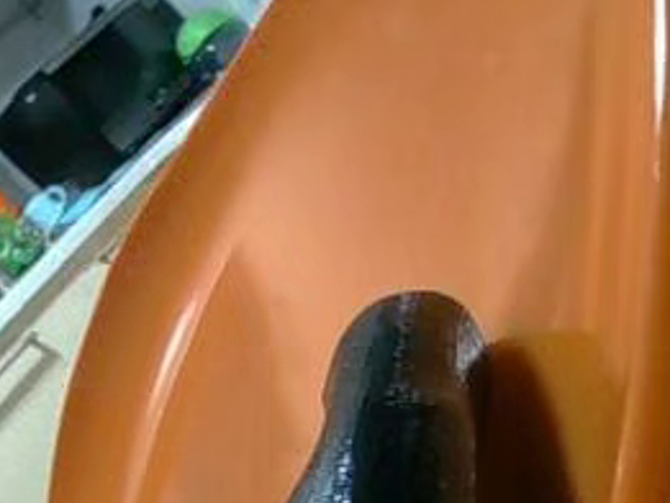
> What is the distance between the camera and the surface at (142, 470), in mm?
about 246 mm
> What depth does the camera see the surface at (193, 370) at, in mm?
about 240 mm
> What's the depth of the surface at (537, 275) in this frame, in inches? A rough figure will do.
about 4 in
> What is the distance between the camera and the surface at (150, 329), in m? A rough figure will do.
about 0.26 m
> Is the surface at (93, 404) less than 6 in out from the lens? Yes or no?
no
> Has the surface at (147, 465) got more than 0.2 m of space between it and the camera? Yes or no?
yes
